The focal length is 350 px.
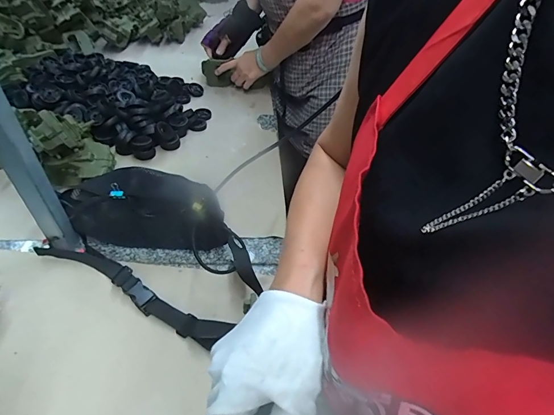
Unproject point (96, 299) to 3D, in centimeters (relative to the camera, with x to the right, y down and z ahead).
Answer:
(-26.8, 13.7, 52.5)

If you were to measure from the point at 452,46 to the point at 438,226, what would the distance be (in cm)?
8.9

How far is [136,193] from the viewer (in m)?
0.57

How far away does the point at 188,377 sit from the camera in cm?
46.4

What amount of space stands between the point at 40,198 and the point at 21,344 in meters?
0.20

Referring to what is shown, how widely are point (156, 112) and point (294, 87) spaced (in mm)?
380

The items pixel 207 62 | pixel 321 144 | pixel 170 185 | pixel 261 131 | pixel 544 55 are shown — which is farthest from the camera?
pixel 207 62

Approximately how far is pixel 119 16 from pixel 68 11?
175mm

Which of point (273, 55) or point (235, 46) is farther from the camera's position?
point (235, 46)

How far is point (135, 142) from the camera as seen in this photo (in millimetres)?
757

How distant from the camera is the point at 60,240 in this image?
55.7 centimetres

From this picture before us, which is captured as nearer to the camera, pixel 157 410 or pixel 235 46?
pixel 157 410

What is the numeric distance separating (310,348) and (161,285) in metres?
0.36

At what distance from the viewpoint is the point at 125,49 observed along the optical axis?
1.14 meters

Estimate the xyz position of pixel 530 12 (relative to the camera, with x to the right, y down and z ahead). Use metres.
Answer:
(0.101, -0.078, 0.140)

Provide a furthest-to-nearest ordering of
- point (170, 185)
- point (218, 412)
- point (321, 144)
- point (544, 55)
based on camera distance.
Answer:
point (170, 185) > point (321, 144) > point (218, 412) > point (544, 55)

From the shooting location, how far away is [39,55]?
926 millimetres

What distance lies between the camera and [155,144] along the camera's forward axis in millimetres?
781

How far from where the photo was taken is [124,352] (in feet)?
1.56

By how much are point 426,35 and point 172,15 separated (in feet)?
3.94

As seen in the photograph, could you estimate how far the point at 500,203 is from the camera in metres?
0.15

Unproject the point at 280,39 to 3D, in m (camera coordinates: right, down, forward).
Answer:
(0.009, -0.402, 0.844)
